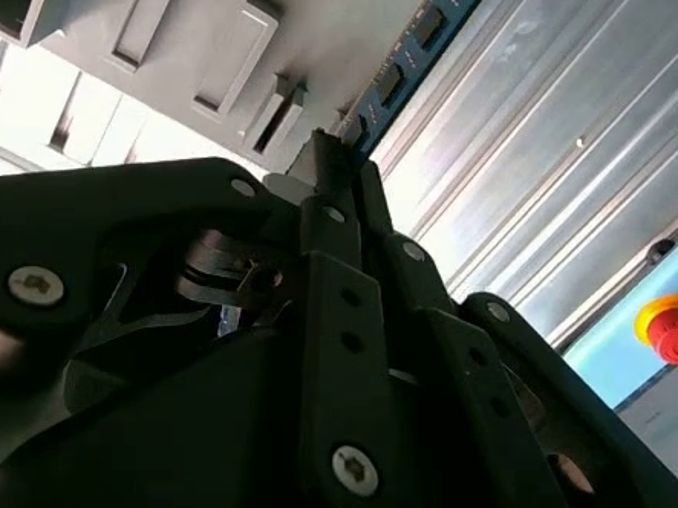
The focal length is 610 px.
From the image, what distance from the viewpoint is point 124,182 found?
99 mm

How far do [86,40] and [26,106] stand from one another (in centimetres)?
5.6

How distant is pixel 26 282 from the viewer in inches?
2.88

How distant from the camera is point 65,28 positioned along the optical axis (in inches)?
10.85

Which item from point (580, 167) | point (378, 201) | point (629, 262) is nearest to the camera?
point (378, 201)

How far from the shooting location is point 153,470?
63 millimetres

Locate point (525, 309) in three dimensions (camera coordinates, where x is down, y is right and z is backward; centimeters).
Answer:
(3.4, 11.4, -38.5)

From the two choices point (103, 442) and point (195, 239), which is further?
point (195, 239)

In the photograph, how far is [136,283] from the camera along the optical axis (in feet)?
0.34

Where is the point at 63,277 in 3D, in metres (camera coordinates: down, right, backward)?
(0.003, -0.036, -0.076)

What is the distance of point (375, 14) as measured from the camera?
0.909 feet

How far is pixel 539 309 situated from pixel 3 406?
35.5 cm

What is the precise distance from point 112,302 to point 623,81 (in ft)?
0.94

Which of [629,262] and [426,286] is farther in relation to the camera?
[629,262]

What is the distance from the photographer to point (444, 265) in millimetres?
367

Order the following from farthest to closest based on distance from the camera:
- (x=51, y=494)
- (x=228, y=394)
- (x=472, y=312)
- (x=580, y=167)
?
(x=580, y=167), (x=472, y=312), (x=228, y=394), (x=51, y=494)

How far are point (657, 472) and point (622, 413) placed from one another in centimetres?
32.2

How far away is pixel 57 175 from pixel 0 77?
0.836 ft

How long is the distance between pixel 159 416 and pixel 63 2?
9.92 inches

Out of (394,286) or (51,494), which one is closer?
(51,494)

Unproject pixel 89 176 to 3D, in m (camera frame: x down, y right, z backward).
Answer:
(-0.013, -0.041, -0.096)

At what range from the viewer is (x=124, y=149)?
1.049 feet

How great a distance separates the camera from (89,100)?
304 mm
